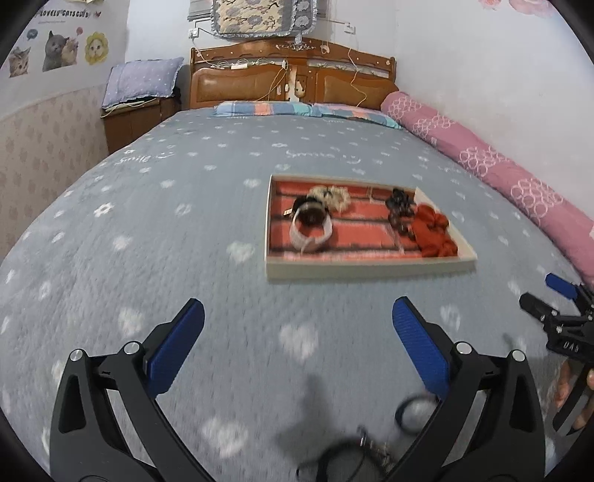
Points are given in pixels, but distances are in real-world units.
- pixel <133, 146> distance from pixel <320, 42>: 168 cm
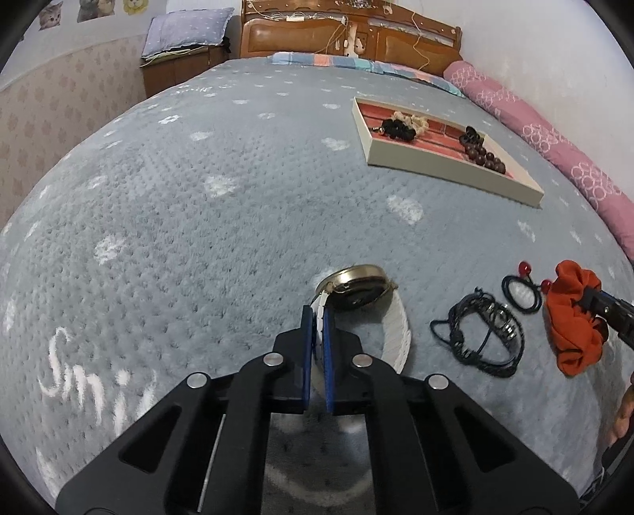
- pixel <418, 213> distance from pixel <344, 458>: 22 cm
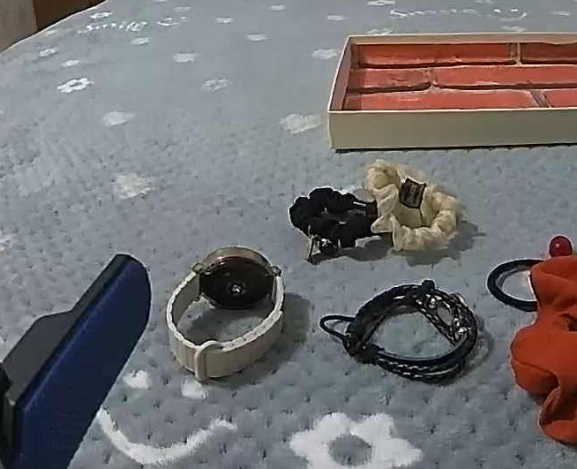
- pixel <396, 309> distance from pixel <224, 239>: 13 cm
